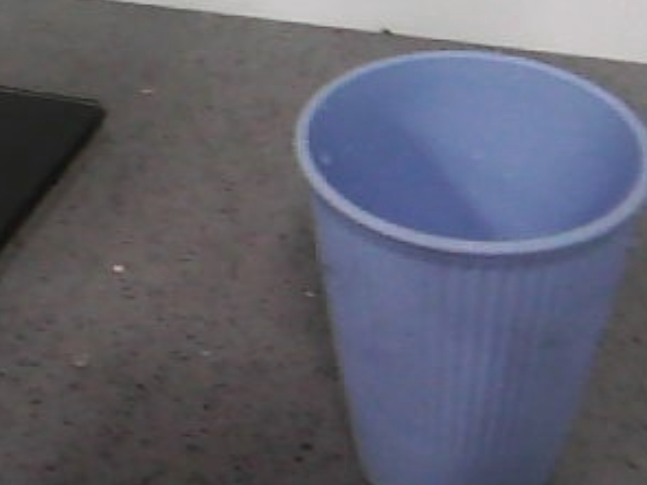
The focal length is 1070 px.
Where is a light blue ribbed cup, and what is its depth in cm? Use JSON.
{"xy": [481, 183], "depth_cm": 29.7}
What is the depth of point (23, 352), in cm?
34.6
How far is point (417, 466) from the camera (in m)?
0.272
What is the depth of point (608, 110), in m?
0.261
